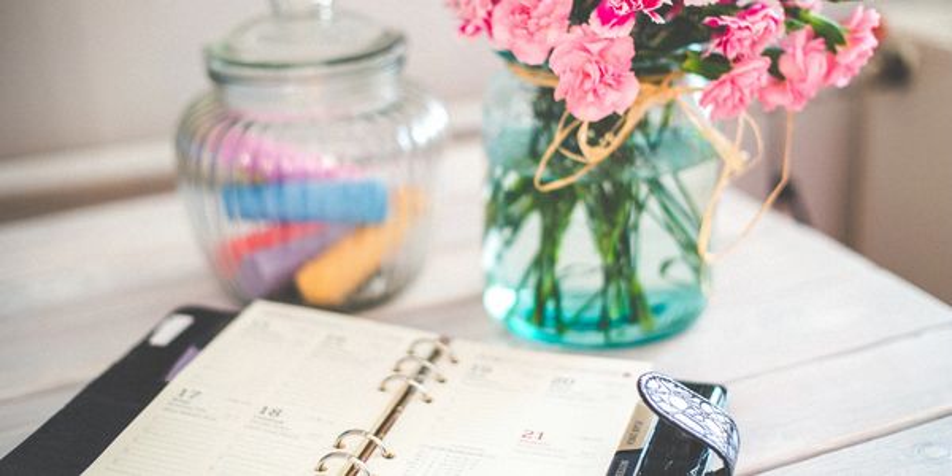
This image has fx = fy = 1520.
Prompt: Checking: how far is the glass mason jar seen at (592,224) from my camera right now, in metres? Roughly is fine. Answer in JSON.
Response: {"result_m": 0.64}

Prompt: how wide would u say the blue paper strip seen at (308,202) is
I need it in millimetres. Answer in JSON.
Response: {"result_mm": 19}

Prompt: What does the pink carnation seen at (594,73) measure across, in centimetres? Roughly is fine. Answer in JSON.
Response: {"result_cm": 3}

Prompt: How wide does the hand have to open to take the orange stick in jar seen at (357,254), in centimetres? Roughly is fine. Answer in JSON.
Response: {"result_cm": 2}

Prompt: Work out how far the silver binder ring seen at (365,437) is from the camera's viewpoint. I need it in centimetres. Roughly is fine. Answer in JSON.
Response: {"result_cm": 58}

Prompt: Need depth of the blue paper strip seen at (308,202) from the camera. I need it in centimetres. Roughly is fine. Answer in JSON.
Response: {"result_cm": 71}

